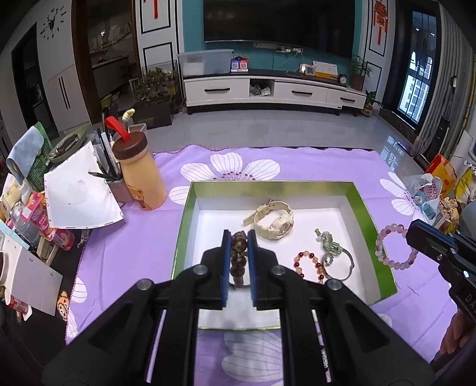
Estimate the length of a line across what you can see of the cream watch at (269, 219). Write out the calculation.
Real size: about 6.3 cm
Opposite edges: (259, 206), (283, 236)
Apparent size = sqrt((283 - 259)^2 + (236 - 206)^2) = 38 px
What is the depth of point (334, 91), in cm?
155.5
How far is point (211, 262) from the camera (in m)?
0.088
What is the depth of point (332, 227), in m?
0.295
